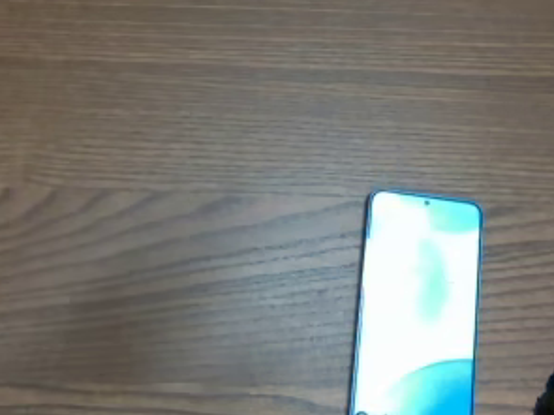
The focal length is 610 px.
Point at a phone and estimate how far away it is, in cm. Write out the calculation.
Location: (423, 246)
Edge pixels: (359, 317), (475, 327)
Apparent size = sqrt((475 - 359)^2 + (327 - 317)^2) = 116 px
Actual size ≈ 7.4 cm
Distance = focal length * actual size / apparent size = 610 * 7.4 / 116 = 38.9 cm
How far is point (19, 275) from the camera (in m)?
0.381
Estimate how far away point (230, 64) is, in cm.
42.1
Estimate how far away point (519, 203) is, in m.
0.412
